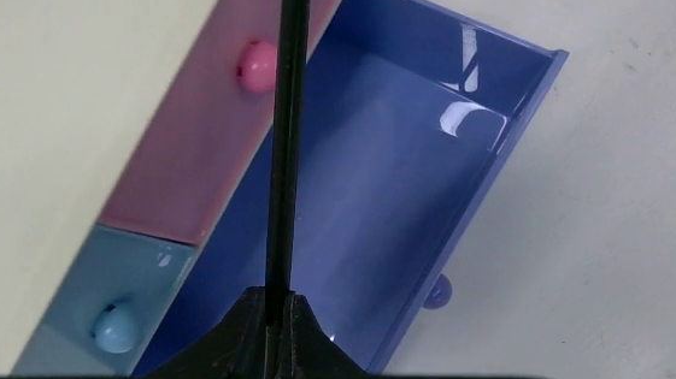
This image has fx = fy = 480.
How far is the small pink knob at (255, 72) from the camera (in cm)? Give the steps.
Real size ≈ 1.8 cm
Opposite edges: (254, 91), (258, 41)
Apparent size = √((258 - 254)² + (91 - 41)²) = 50 px
Distance = focal length × real size / apparent size = 480 × 1.8 / 50 = 17.3 cm
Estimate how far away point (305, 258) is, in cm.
28.6
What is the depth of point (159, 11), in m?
0.142
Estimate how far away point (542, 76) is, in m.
0.202
